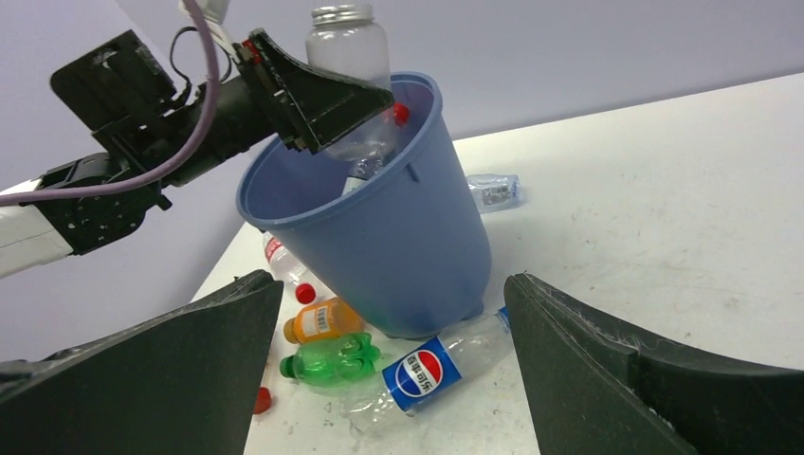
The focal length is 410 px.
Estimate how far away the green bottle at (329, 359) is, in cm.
52.1
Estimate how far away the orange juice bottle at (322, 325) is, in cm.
58.6
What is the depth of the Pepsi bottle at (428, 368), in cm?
44.3
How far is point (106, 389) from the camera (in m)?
0.061
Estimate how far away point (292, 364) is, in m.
0.588
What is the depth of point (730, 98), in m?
0.593
